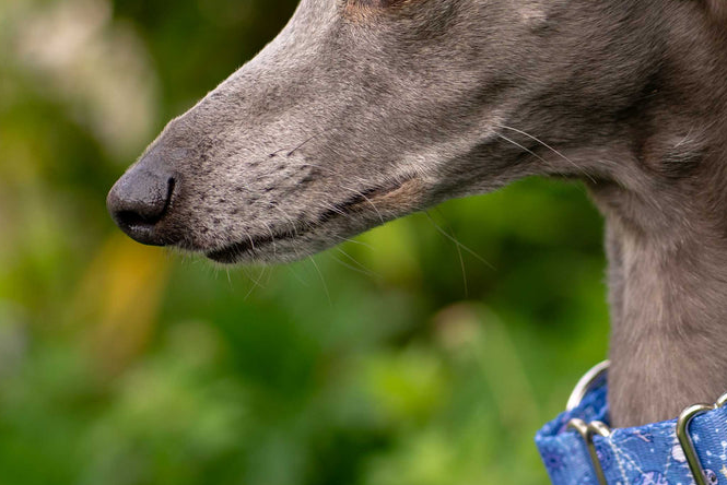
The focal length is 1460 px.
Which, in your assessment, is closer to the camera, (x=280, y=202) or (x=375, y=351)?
(x=280, y=202)

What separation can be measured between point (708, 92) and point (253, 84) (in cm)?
51

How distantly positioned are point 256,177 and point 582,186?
37 cm

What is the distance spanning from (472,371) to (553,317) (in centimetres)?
63

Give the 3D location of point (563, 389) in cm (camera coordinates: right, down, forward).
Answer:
(48, 35, 347)

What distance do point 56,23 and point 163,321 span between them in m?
1.08

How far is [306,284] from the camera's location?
391 cm

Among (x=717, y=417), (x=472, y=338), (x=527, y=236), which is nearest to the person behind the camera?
(x=717, y=417)

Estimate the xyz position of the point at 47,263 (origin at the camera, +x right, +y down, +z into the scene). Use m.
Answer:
(-1.00, 0.06, 4.80)

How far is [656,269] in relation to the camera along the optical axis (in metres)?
1.59

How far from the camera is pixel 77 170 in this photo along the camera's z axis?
16.3ft

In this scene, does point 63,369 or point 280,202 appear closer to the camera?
point 280,202

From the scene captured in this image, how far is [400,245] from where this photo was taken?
13.2ft

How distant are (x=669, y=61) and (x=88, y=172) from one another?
3.69m

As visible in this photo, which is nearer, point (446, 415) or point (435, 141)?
point (435, 141)

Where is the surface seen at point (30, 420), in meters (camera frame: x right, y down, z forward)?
(-0.83, 0.44, 3.80)

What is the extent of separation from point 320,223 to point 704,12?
1.57 ft

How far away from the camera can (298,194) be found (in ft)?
5.28

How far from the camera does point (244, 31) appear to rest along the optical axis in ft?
14.7

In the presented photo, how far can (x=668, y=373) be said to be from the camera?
1.57 meters

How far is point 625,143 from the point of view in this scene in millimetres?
1558

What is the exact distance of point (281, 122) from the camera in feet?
5.31

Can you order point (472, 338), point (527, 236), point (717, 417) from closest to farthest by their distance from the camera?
point (717, 417), point (472, 338), point (527, 236)
